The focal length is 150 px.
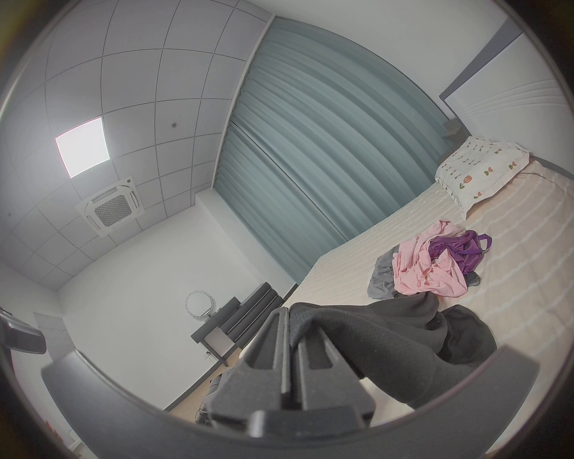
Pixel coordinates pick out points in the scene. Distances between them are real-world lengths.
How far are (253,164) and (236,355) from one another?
324.3 cm

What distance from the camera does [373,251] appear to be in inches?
37.40

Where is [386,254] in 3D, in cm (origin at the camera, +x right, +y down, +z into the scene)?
(46.5, 11.6, 64.2)

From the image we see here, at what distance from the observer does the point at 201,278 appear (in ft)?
8.767

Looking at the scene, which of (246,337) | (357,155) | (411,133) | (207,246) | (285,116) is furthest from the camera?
(207,246)

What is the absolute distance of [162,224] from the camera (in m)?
2.758

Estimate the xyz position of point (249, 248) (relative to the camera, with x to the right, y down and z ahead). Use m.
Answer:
(-0.735, 0.375, 3.053)

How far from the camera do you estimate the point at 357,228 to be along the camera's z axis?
178.7cm

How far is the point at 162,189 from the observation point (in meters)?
2.194

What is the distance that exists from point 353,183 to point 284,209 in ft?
3.668

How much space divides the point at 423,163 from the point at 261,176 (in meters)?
2.065

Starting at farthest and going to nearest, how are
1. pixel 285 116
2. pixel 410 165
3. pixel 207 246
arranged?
pixel 207 246
pixel 285 116
pixel 410 165

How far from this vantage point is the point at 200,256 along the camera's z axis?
2.855 metres

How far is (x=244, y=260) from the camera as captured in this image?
119.26 inches

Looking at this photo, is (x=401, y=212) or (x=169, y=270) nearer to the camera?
(x=401, y=212)

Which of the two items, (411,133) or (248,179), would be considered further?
(248,179)

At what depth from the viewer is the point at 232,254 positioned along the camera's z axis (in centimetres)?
316.2

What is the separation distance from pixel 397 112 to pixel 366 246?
124.8 cm

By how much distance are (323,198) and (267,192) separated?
0.951 metres

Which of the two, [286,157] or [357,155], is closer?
[357,155]

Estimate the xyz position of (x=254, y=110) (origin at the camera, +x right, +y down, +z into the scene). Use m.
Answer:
(-0.437, -1.642, 1.778)

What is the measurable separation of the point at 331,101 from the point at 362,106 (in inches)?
12.54

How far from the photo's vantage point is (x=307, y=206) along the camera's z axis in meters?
2.094
